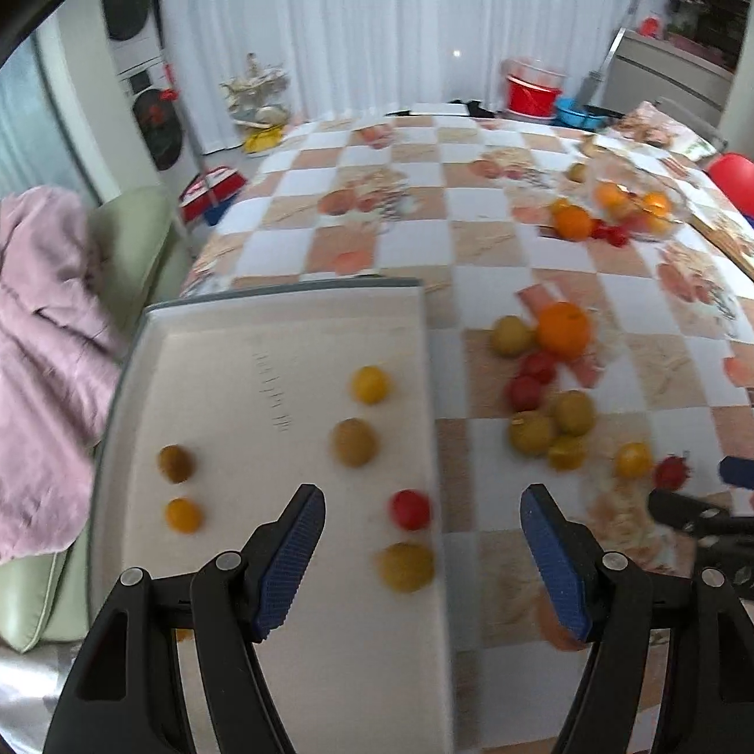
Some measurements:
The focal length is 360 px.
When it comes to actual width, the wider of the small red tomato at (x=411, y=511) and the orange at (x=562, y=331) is the orange.
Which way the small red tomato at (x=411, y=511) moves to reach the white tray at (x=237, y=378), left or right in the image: left.
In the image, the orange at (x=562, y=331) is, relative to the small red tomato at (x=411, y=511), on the right.
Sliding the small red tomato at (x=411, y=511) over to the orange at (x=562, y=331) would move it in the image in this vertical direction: up.
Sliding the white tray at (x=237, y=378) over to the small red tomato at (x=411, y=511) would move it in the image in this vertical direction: down.
